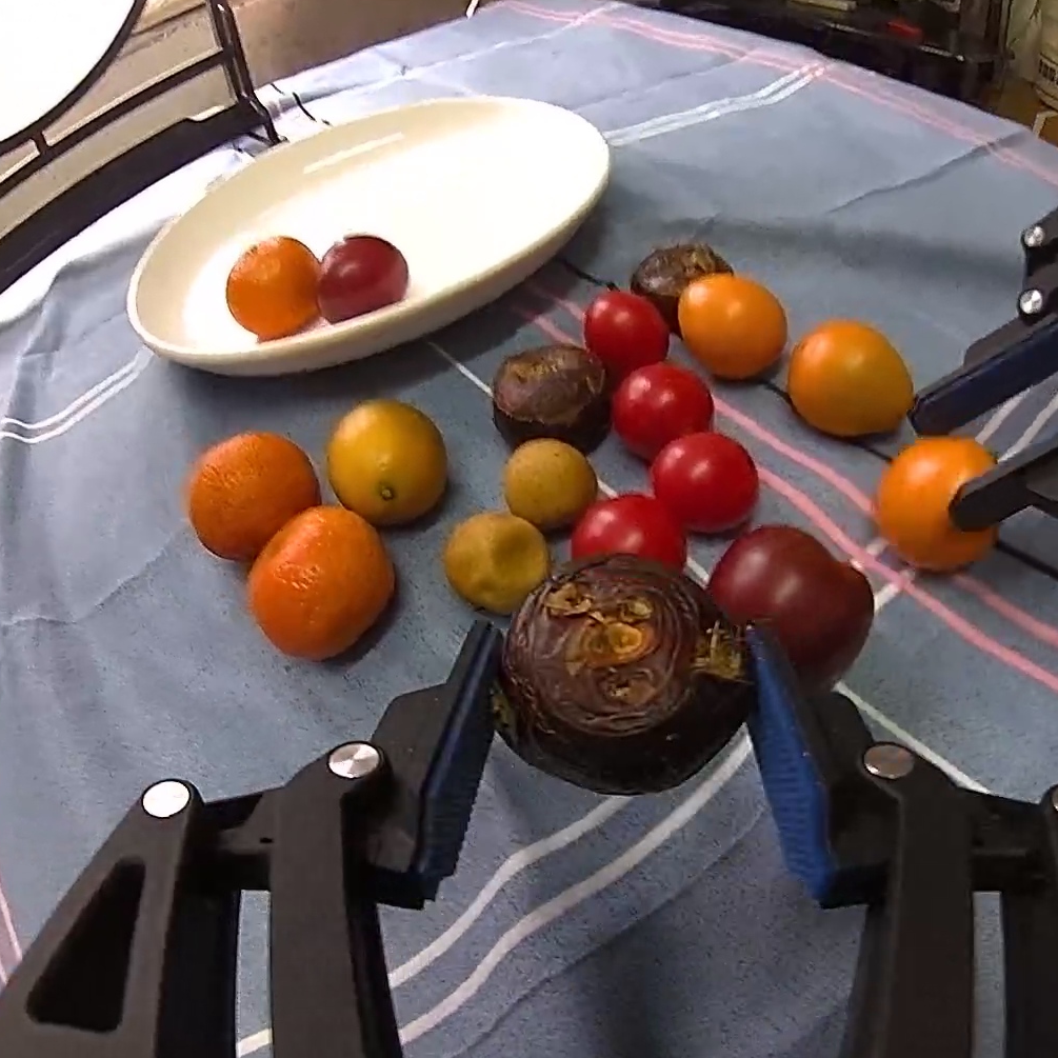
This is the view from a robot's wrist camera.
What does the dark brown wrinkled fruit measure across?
0.042 m
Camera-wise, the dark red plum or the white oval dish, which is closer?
The dark red plum
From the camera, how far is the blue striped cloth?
0.143 m
